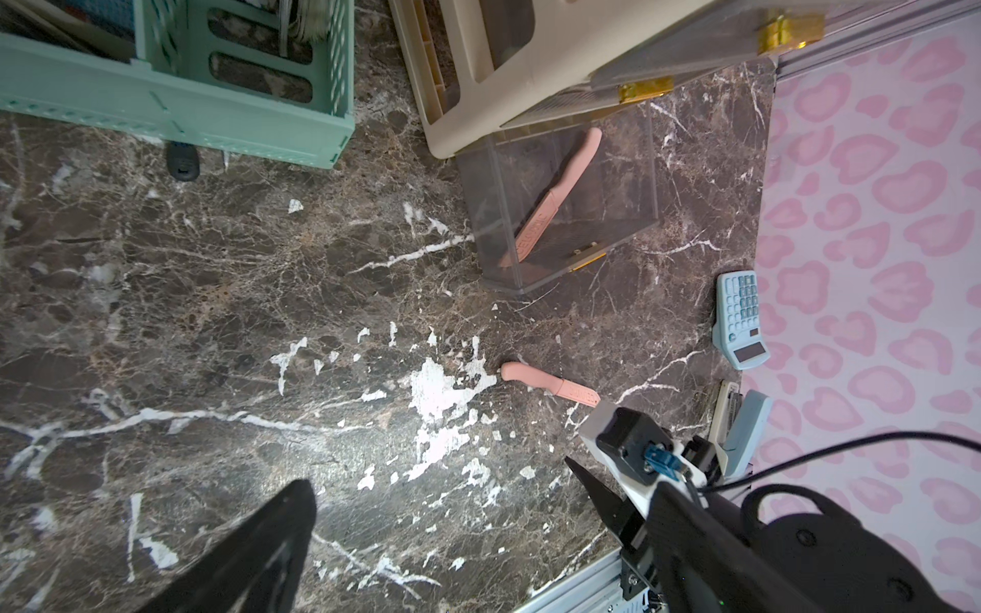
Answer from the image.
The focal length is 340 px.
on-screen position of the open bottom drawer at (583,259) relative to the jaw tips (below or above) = above
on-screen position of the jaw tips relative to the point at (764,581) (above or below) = above
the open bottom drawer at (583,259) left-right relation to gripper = right
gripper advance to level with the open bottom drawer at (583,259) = 226 millimetres
